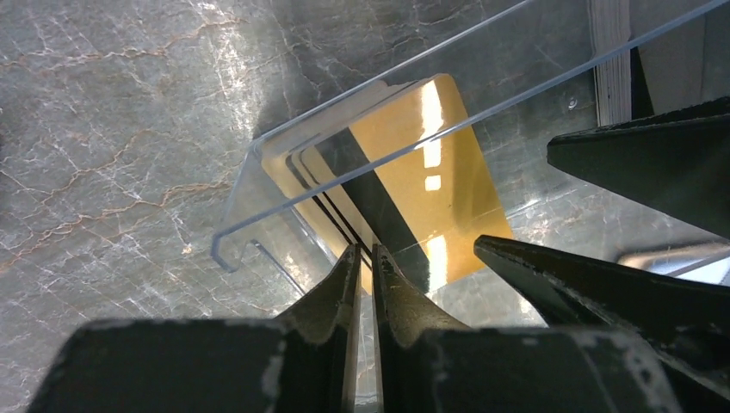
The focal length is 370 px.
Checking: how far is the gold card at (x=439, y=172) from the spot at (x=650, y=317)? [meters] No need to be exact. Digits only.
0.07
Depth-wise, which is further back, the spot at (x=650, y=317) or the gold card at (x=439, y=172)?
gold card at (x=439, y=172)
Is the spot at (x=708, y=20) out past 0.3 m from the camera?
No
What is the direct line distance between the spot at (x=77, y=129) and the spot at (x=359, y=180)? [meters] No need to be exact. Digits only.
0.11
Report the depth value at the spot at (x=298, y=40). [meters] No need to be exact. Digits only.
0.13
